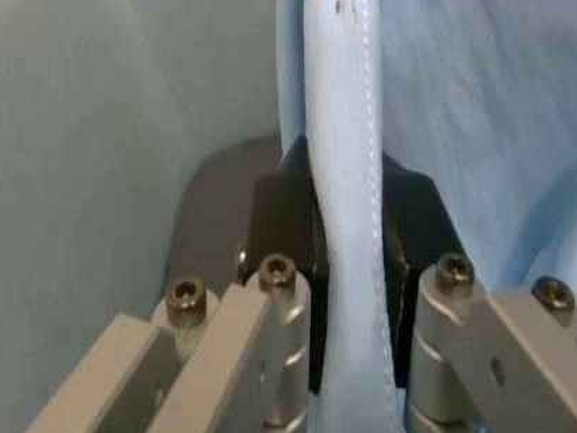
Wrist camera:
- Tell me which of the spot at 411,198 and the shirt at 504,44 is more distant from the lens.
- the shirt at 504,44
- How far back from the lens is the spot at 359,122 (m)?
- 0.103 m
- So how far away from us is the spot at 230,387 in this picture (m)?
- 0.069 m
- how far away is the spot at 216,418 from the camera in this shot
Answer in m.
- 0.065 m
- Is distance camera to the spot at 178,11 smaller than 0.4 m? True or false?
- false
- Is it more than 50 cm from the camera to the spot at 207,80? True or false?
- true
